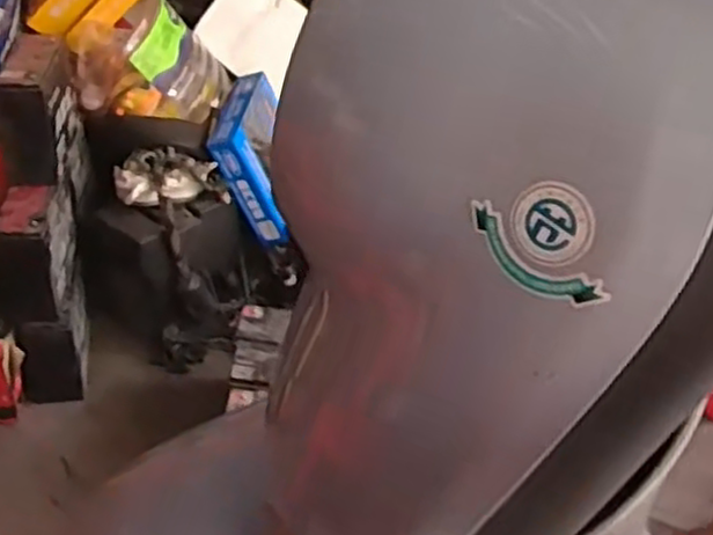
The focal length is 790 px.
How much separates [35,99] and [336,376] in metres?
0.853

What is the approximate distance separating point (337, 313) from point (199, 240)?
3.175ft

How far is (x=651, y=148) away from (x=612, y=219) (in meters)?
0.026

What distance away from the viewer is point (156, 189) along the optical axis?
1275 millimetres

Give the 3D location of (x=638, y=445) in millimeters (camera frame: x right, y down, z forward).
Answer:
(97, 62, 321)

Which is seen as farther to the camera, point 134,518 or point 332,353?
point 134,518

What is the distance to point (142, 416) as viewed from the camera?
1364 mm

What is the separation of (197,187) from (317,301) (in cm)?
92.4

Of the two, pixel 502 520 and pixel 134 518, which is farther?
pixel 134 518

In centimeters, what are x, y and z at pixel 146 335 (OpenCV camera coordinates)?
(-37.8, 12.2, 139.2)

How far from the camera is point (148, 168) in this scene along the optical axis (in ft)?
4.231

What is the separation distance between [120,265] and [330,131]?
931mm

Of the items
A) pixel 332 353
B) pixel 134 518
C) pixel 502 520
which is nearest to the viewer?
pixel 502 520

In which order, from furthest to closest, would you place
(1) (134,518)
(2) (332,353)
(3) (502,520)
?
(1) (134,518) → (2) (332,353) → (3) (502,520)

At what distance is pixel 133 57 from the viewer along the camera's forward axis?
131.3 centimetres

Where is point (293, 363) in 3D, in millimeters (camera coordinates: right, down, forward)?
(-41, 57, 493)

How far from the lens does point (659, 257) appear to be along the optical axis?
28.7cm

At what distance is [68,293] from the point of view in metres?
1.237

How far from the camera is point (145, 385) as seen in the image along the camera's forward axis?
1.374m

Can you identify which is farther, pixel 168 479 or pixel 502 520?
pixel 168 479

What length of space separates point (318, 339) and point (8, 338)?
35.32 inches

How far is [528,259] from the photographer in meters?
0.310

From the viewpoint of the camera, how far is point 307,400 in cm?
47.8
